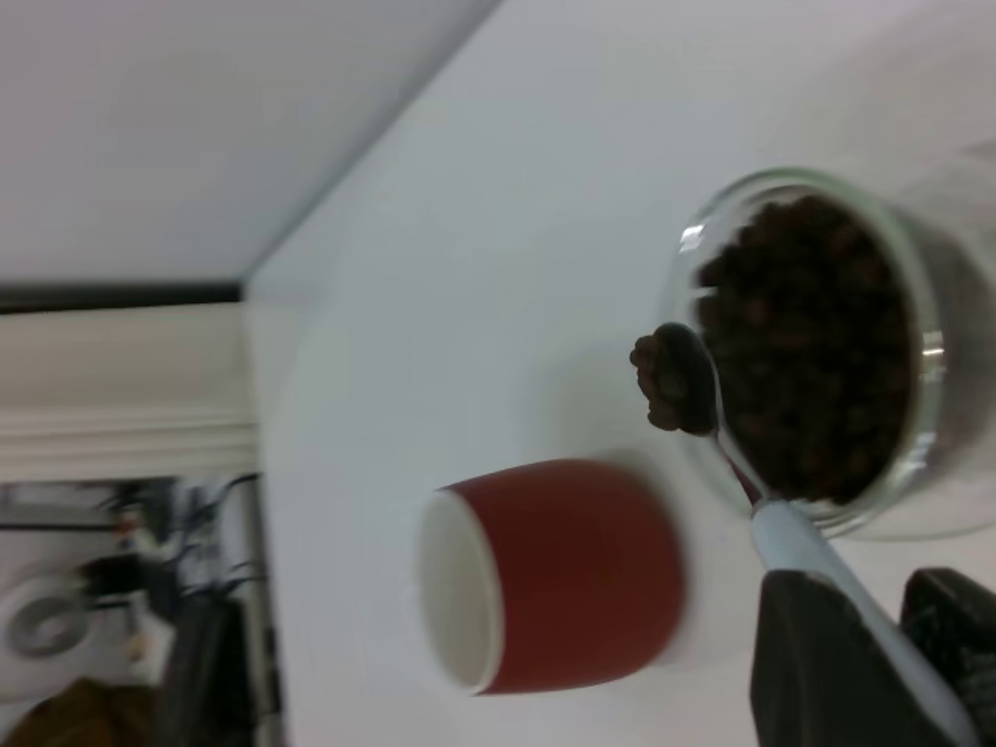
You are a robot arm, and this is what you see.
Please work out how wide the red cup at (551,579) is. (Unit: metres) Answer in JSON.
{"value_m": 0.109}
